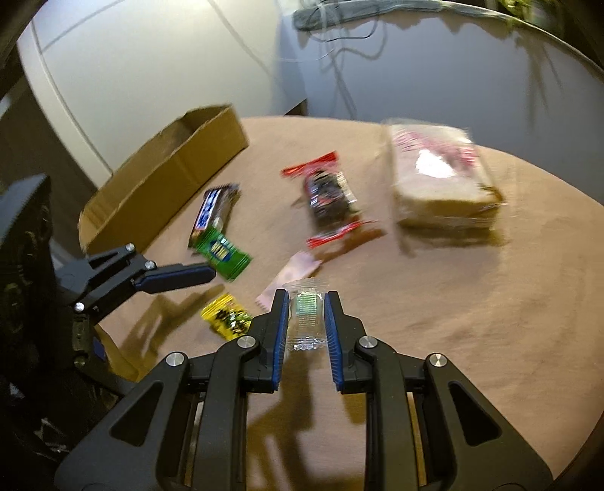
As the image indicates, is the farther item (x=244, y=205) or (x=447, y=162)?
(x=244, y=205)

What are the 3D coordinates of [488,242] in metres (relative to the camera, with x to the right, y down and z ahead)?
(0.136, 0.003, 0.131)

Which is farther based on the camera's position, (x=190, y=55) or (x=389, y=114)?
(x=389, y=114)

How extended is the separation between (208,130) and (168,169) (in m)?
0.067

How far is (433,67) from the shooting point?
1.299 ft

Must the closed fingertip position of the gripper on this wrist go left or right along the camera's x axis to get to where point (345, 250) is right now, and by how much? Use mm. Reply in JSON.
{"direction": "right", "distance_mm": 29}

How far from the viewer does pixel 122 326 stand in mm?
169

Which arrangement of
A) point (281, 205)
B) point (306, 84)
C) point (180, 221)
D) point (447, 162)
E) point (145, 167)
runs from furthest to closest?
1. point (306, 84)
2. point (145, 167)
3. point (180, 221)
4. point (281, 205)
5. point (447, 162)

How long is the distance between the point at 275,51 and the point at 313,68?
140 mm

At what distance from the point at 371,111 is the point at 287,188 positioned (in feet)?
1.870

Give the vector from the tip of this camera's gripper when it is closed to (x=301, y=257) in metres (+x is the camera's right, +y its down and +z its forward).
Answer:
(-0.002, -0.023, 0.037)

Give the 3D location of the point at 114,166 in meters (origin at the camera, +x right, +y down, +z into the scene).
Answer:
(-0.359, -0.137, 0.317)

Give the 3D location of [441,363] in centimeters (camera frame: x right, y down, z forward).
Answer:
(4.8, 4.3, 6.1)

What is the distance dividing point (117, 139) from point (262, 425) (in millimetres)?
484

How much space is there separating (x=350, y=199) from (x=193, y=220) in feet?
0.553

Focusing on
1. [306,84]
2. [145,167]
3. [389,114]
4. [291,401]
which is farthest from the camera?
[306,84]

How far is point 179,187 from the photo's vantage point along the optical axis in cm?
23.9

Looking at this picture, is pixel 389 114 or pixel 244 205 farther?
pixel 389 114

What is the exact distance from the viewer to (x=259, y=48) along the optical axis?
0.473 metres

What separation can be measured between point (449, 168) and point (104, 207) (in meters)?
0.459

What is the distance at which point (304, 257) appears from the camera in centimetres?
16.6

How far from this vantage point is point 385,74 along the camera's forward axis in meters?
0.492

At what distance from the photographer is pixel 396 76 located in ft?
1.571

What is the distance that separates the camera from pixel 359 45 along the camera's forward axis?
0.456 m

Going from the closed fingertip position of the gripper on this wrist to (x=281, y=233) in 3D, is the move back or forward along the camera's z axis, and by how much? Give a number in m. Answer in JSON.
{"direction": "forward", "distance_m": 0.060}

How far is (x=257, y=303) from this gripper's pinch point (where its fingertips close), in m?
0.043

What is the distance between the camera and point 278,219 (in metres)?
0.199
